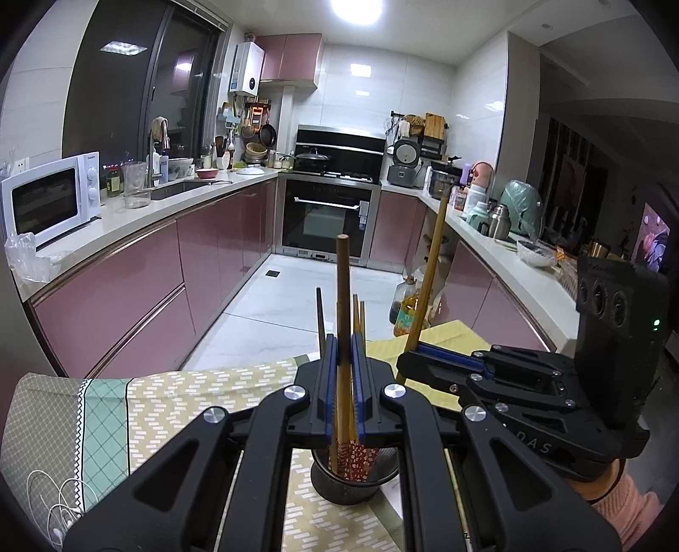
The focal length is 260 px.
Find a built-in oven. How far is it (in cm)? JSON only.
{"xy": [317, 209], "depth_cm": 228.9}
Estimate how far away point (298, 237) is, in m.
2.423
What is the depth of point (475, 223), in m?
1.185
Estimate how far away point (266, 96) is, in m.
2.223
